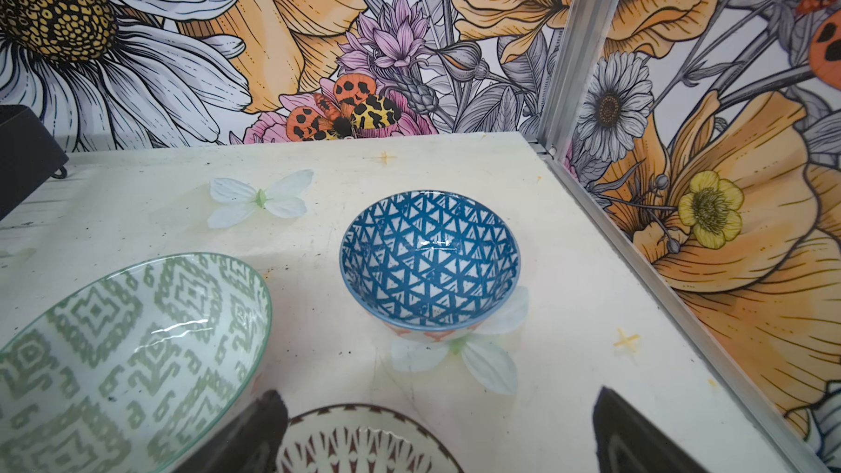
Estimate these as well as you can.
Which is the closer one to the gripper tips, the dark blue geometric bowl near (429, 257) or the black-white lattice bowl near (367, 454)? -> the black-white lattice bowl
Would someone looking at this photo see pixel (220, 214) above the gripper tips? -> yes
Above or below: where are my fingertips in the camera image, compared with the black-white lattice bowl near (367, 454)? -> above
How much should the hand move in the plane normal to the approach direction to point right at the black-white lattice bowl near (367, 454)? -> 3.2 cm to the left and 5.7 cm down
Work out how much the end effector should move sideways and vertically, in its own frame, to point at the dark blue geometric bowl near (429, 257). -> 0.9 cm to the left and 4.8 cm down
